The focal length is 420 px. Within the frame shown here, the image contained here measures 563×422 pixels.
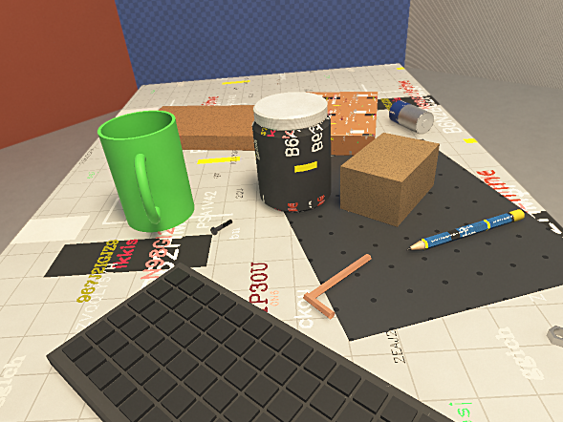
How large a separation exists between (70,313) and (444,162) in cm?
45.3

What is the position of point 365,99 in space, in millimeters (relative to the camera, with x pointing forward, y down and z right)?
(663, -174, 131)

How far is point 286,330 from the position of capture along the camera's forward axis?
1.025 ft

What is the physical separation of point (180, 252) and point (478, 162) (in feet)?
1.246

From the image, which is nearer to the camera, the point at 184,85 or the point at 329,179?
the point at 329,179

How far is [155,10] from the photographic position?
85.6 cm

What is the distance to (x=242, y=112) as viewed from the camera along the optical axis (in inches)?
26.69

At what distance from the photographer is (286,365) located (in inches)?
11.19

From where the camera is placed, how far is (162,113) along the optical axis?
1.489 ft

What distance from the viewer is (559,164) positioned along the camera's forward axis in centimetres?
237.4

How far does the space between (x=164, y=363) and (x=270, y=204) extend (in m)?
0.219

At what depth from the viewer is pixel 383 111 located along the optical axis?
701 millimetres

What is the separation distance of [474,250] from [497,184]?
0.134 m

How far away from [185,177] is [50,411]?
0.828 feet

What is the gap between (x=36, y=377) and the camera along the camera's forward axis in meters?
0.309

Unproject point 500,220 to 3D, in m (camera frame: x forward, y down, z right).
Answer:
(0.414, 0.009, 0.213)

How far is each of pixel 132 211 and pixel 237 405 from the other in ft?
0.839

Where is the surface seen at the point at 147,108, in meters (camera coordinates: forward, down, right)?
(0.804, -0.197, -0.257)

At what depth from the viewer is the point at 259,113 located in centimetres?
41.9
